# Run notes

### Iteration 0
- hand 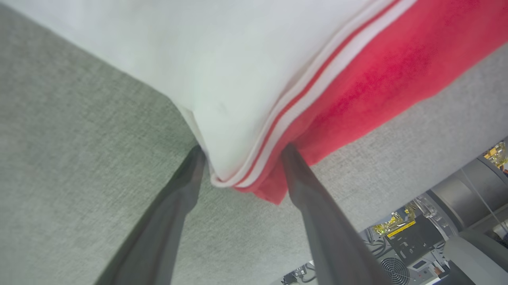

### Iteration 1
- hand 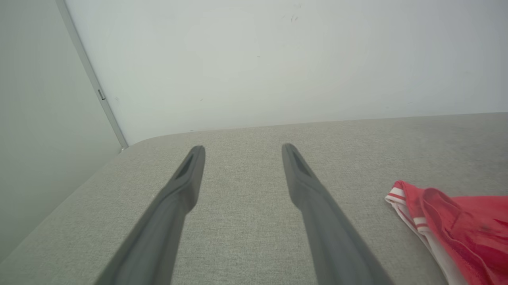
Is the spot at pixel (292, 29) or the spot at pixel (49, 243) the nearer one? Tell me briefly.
the spot at pixel (49, 243)

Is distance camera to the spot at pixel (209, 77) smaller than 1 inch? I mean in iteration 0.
No.

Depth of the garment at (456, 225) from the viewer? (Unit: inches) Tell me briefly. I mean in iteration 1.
6.6 inches from the camera.

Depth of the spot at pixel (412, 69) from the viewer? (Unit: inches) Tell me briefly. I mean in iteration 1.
Close to 23.1 inches.

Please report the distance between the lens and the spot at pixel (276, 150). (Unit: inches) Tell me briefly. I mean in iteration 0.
The camera is 3.9 inches from the spot at pixel (276, 150).

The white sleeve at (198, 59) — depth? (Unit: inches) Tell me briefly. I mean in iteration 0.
Somewhere near 2.9 inches.

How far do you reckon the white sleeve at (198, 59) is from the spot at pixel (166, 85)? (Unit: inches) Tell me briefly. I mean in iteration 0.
Roughly 0.7 inches in a straight line.

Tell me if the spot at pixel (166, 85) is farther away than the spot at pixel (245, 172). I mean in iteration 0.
No.

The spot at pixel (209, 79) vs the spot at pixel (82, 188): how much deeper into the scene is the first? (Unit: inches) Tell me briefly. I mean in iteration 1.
Depth difference is 10.7 inches.

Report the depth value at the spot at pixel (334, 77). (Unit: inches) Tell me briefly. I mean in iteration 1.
24.2 inches.

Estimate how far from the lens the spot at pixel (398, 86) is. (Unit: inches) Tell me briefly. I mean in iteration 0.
It's about 3.6 inches away.

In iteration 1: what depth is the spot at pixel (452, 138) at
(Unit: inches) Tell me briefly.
Around 14.2 inches.

